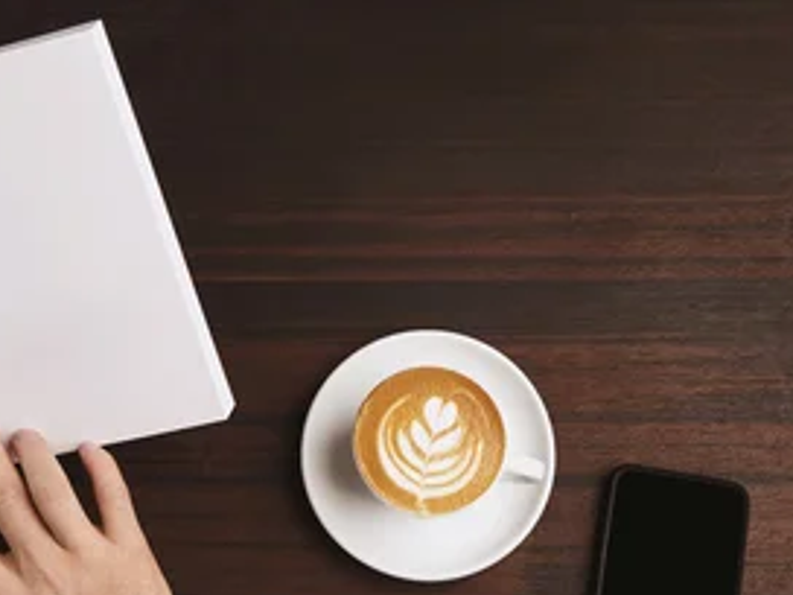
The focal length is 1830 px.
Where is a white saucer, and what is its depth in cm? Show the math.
Position in the image: (403, 529)
Edges: (319, 395), (529, 532)
Size in the image = sqrt((529 - 319)^2 + (532 - 395)^2) = 251 px
True size ≈ 13.0 cm
Distance = focal length * true size / size in the image = 1830 * 13.0 / 251 = 94.8 cm
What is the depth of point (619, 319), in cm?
96.4
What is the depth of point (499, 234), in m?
0.969
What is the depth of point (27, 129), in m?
0.861
